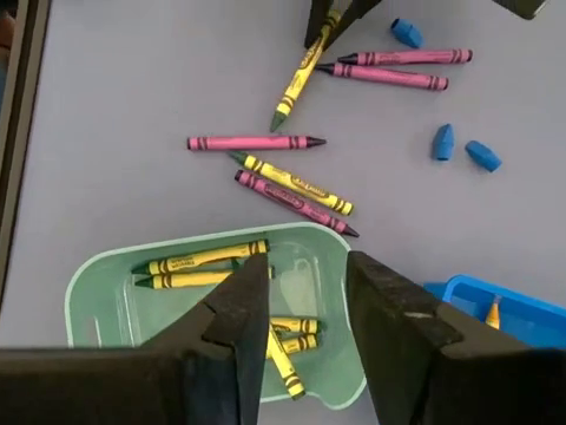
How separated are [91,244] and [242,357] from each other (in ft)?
0.745

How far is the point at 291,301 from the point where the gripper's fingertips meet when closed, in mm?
158

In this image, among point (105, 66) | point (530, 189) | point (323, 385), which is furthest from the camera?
point (530, 189)

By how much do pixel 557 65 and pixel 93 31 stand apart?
1.064ft

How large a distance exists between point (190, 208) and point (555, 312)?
0.225 meters

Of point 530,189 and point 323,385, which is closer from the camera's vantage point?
point 323,385

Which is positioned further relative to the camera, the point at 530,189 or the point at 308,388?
the point at 530,189

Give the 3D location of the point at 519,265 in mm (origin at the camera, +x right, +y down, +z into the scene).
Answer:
(166, 37, 275)

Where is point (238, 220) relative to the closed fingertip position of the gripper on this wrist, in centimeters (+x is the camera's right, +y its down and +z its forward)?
(-3.7, -1.3, 15.1)

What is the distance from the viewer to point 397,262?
0.269 meters

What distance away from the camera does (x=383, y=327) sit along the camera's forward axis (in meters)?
0.081

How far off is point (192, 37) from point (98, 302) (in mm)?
182

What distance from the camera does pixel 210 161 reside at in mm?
259

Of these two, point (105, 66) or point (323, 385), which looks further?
point (105, 66)

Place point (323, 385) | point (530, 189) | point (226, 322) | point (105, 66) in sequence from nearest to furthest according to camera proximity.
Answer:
point (226, 322) → point (323, 385) → point (105, 66) → point (530, 189)

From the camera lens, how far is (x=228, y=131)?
0.853 feet

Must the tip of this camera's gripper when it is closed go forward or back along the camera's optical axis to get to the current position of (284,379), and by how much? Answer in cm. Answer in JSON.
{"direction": "forward", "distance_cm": 11.4}

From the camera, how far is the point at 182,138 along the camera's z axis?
0.847ft

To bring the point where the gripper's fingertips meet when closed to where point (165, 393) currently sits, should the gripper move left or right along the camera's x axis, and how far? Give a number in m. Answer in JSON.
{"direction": "left", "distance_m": 0.018}

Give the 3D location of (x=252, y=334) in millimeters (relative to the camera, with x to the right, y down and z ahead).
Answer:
(-6, 23, 73)

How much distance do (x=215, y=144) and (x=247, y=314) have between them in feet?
0.648

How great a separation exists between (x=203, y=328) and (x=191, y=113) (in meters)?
0.218

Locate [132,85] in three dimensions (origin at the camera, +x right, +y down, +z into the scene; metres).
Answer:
(-0.102, -0.086, 0.256)

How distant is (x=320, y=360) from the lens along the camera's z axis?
0.252m

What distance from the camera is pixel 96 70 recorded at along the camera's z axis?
25.4cm

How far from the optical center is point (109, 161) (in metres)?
0.255

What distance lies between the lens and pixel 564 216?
0.911ft
